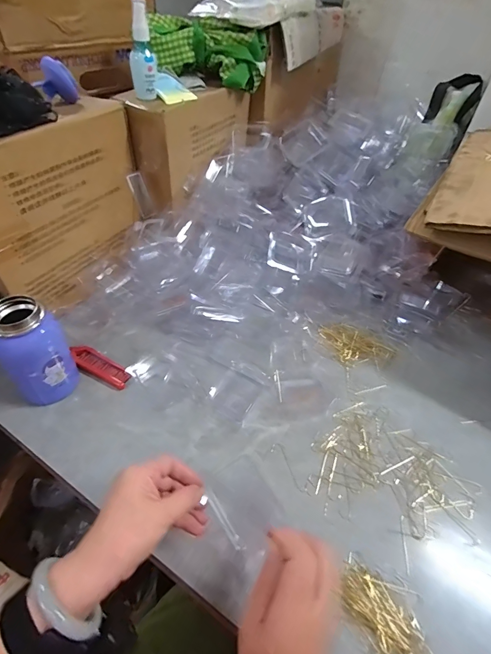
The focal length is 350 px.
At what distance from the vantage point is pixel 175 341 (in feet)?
1.801

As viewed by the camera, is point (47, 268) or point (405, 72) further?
point (405, 72)

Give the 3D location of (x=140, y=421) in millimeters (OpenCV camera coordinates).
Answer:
(-136, 122, 463)

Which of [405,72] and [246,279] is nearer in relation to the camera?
[246,279]

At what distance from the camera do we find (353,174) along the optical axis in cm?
70.4

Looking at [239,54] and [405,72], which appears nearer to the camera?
[239,54]

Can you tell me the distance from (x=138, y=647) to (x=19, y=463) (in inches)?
14.99

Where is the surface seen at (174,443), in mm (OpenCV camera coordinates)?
(-88, 144, 445)

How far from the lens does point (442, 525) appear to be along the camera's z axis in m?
0.411

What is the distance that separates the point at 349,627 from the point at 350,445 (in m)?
0.181

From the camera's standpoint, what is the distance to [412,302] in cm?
64.6

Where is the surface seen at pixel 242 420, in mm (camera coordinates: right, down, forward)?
(-5, 123, 478)

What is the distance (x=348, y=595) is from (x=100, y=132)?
64.8 centimetres

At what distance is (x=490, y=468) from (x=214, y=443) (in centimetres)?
34.8

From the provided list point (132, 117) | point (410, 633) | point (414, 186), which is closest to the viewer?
point (410, 633)

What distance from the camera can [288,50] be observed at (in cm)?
65.7

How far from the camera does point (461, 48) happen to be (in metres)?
0.749

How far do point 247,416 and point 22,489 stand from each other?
0.478m

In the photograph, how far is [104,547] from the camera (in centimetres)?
29.2

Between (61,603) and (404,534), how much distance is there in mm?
337

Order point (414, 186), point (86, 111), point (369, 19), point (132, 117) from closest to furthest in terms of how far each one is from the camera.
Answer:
point (86, 111), point (132, 117), point (414, 186), point (369, 19)

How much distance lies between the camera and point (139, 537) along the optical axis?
0.300m

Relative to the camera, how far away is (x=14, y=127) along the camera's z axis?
408 mm
